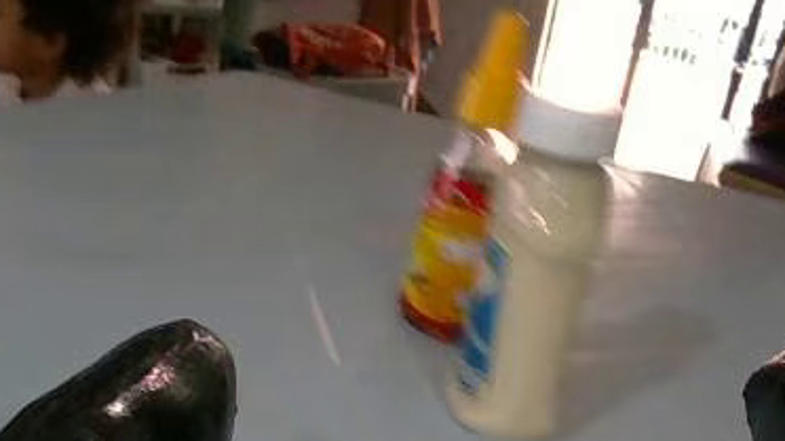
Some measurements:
The mayonnaise bottle near column 549, row 216 is approximately 1.7 inches in width.
Judging from the image, the mayonnaise bottle near column 549, row 216 is about 5.6 inches long.
The mayonnaise bottle near column 549, row 216 and the white cap near column 572, row 133 are 1.3 inches apart.
The range from the camera to the white cap is 12.8 inches.
